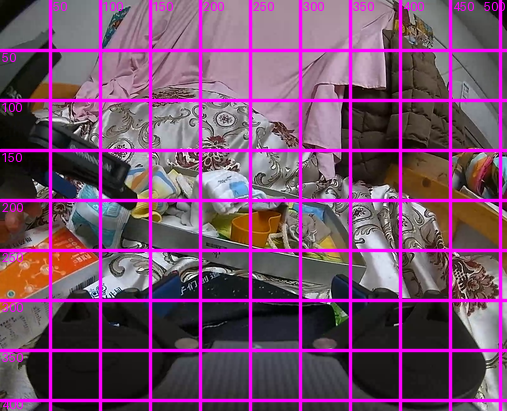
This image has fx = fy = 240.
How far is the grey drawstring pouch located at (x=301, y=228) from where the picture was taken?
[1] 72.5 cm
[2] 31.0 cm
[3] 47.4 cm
[2]

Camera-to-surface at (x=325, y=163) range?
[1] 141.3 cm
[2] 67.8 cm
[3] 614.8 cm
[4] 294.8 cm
[2]

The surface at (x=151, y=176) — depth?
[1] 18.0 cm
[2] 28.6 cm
[2]

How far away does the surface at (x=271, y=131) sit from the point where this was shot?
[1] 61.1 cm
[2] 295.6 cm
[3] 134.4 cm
[1]

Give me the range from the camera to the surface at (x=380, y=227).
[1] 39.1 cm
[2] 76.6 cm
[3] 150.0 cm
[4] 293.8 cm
[1]

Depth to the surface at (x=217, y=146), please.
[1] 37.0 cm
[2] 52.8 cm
[2]

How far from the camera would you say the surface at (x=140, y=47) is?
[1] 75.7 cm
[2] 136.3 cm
[1]

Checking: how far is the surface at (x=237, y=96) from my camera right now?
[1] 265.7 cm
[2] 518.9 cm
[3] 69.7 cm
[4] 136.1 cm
[3]

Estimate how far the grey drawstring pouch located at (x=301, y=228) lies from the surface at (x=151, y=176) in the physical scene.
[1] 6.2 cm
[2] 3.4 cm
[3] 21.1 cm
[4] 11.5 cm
[3]

